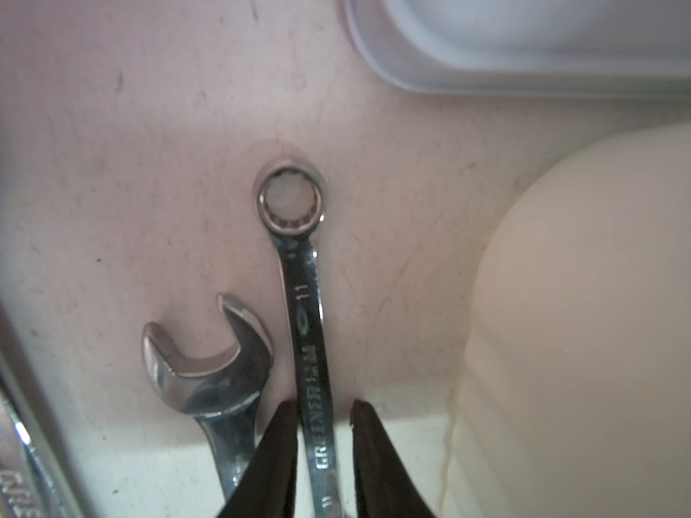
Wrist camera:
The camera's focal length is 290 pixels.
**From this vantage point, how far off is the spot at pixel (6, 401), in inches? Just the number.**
2.9

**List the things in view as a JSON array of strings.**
["ring-ended wrench", "open-ended wrench", "shiny metal object at the left edge", "translucent plastic tray", "rounded white plastic object", "dark gripper fingers"]

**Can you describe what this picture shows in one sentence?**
A close-up view shows shiny metal wrenches lying near pale plastic containers, with a dark two-fingered gripper at the bottom edge.

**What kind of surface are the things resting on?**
A scuffed, whitish flat surface

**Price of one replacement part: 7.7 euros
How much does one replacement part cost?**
7.7 euros

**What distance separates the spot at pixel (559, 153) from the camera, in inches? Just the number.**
3.3

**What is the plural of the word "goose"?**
Geese

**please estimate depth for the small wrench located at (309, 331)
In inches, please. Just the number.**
3.3

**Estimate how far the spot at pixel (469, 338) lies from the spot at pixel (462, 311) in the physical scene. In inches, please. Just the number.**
0.4

